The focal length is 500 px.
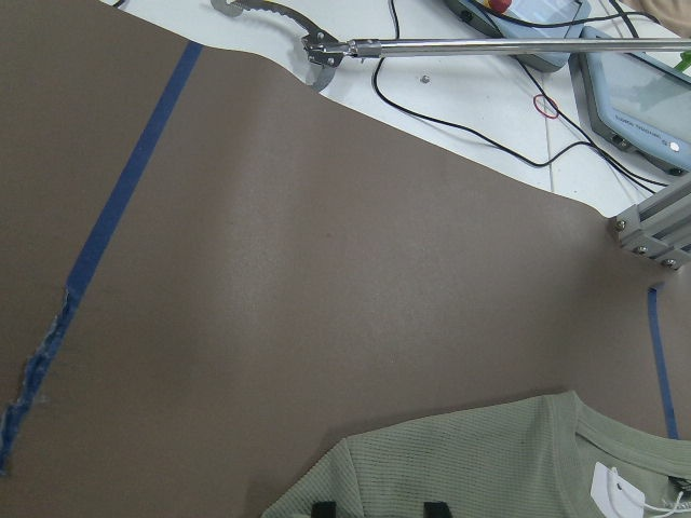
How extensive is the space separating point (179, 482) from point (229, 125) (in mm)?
214

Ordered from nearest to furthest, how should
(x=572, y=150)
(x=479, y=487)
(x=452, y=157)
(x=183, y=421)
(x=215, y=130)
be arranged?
(x=183, y=421)
(x=479, y=487)
(x=215, y=130)
(x=452, y=157)
(x=572, y=150)

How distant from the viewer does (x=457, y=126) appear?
1.925 feet

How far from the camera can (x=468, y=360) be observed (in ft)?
1.041

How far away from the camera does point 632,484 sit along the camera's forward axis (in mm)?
321

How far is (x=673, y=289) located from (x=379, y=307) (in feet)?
0.940

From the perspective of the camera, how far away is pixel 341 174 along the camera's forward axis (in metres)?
0.347

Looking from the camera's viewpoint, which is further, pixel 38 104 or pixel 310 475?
pixel 38 104

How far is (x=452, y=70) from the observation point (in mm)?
642

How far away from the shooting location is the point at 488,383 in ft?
1.034

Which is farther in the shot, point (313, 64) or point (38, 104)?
point (313, 64)

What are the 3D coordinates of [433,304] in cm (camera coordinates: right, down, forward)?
(5.7, 2.8, 32.7)

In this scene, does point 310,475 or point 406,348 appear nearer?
point 310,475

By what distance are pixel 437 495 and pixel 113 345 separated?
0.606 feet

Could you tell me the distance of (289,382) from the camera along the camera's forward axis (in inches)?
10.52

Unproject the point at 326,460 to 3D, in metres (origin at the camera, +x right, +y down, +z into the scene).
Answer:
(-0.010, 0.101, 0.256)

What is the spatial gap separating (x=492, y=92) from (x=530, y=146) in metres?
0.089

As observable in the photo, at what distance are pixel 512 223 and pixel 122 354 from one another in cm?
29.0

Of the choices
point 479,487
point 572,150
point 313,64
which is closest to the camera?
point 479,487

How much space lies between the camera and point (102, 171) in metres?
0.280

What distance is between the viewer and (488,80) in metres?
0.663

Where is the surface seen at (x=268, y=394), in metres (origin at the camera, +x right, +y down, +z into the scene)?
(-0.040, 0.069, 0.260)

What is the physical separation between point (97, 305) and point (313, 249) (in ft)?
0.405
